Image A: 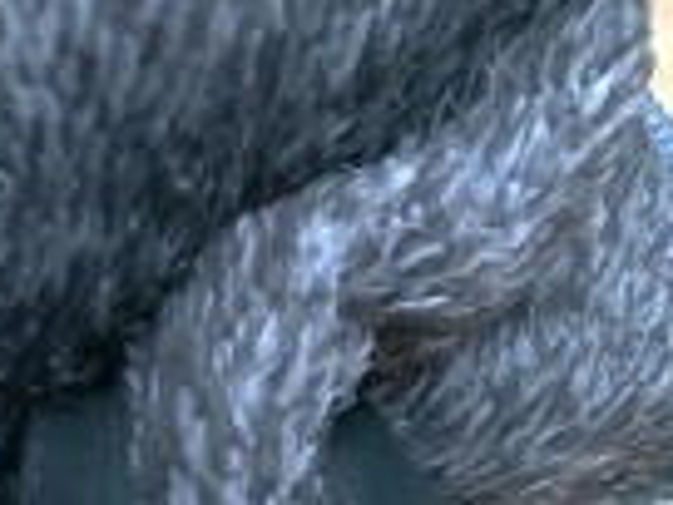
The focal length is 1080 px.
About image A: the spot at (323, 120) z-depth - 89 millimeters
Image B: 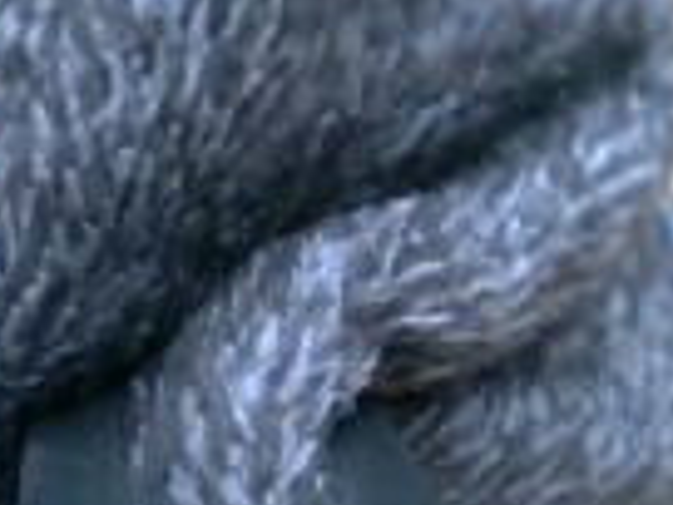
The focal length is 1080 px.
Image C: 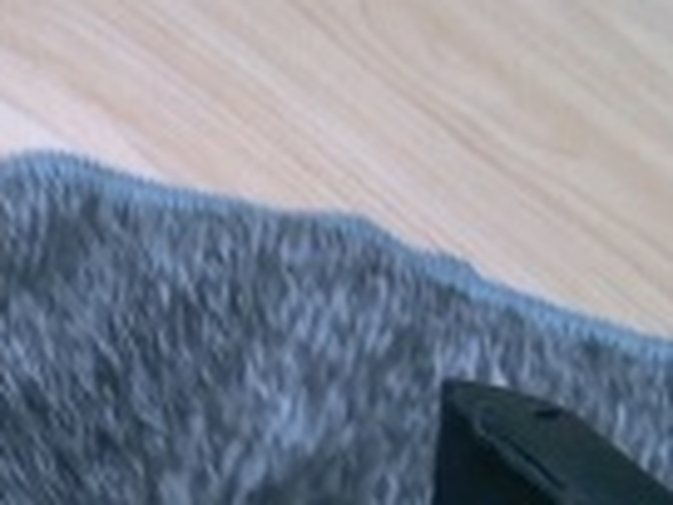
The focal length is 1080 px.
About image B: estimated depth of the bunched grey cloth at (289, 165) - 84 millimeters
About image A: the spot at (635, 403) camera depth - 104 millimeters
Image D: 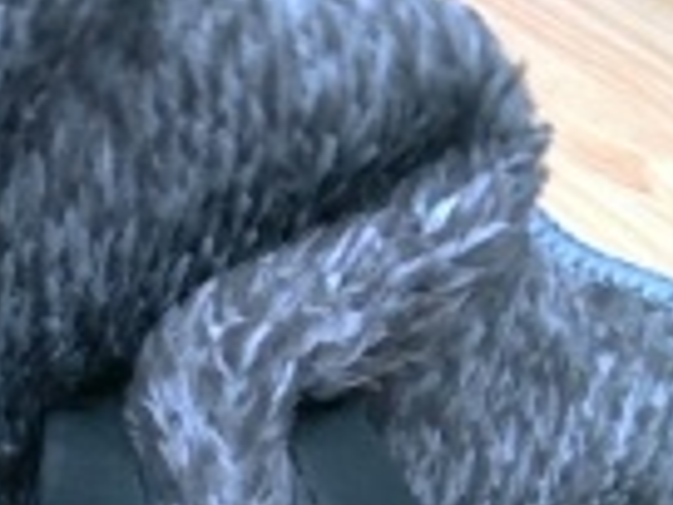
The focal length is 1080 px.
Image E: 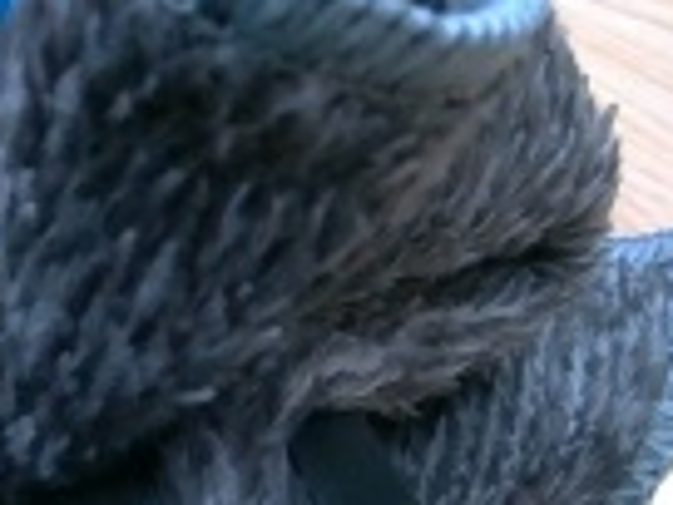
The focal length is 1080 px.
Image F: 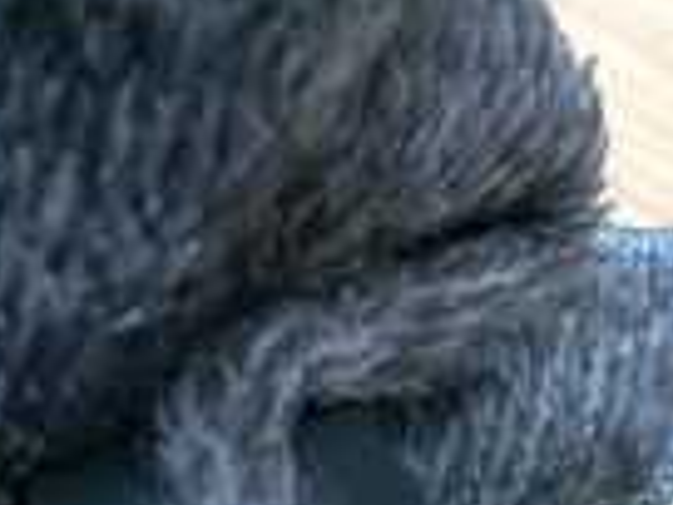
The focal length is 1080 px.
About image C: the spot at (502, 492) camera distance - 93 millimeters
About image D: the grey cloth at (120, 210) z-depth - 83 millimeters
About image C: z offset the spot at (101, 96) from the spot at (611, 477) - 164 millimeters
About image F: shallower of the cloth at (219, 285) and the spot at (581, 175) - the cloth at (219, 285)
